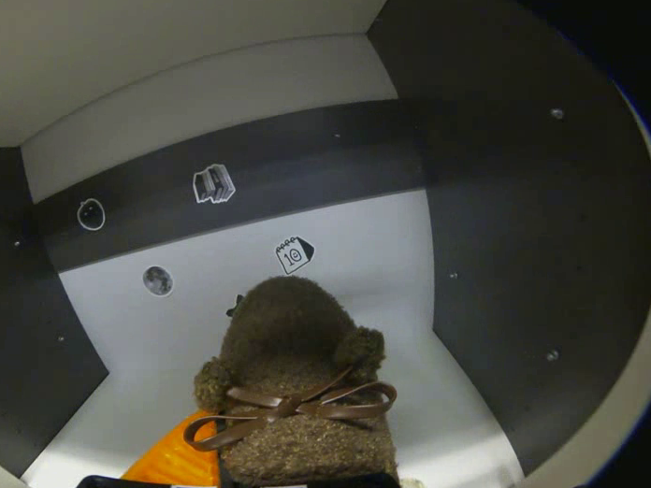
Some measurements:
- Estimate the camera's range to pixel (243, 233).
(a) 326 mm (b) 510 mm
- a
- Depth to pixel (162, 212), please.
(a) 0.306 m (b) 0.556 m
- a
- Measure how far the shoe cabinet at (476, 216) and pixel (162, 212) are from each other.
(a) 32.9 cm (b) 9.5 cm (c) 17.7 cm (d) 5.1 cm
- a
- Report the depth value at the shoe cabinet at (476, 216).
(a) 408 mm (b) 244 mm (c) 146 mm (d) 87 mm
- b
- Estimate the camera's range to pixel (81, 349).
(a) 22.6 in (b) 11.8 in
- b
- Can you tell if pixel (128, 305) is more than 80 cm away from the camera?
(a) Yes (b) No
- b
